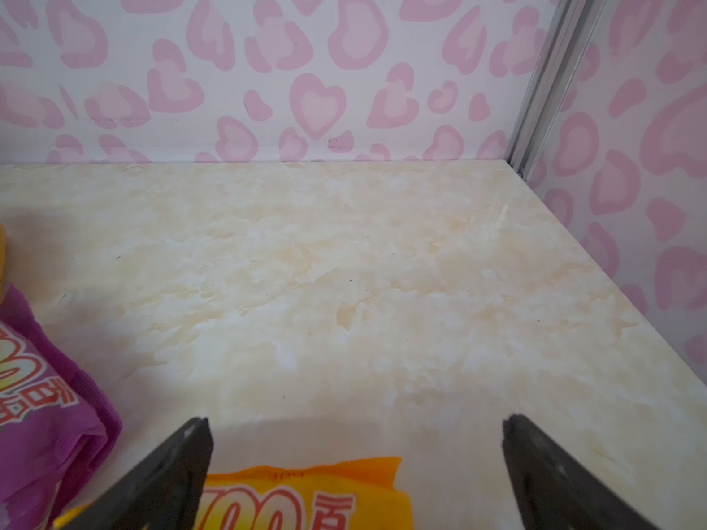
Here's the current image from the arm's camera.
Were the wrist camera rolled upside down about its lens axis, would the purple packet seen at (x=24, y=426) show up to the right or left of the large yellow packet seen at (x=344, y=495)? Right.
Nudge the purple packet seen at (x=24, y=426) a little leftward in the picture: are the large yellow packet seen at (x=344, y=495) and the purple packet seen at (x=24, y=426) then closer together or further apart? Further apart.
